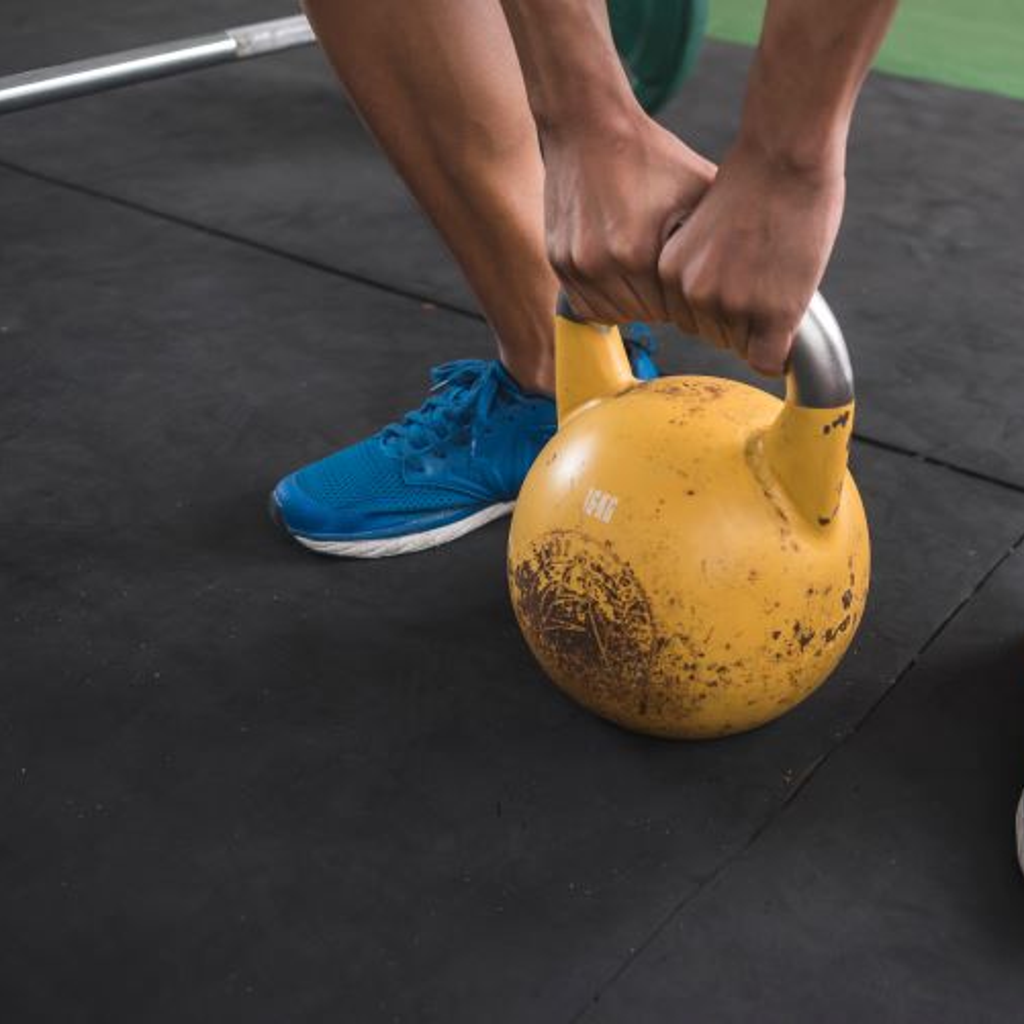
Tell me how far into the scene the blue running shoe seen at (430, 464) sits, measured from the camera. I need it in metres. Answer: 1.406 m
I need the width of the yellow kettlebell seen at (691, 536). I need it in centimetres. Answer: 20.5 cm
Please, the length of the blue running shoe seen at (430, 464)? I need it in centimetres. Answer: 29.2 cm
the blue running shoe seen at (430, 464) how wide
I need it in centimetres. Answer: 9.5 cm
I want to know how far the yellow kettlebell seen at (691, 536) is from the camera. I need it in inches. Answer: 43.2 in
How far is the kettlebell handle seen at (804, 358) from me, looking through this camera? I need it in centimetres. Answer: 105.1 cm
